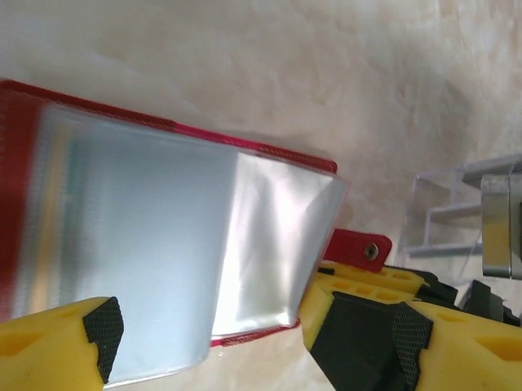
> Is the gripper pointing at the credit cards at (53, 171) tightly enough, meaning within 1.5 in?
no
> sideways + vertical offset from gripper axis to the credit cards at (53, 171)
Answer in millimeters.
The gripper should go 67 mm left and 34 mm up.
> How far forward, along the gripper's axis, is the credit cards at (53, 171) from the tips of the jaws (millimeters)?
28 mm ahead.
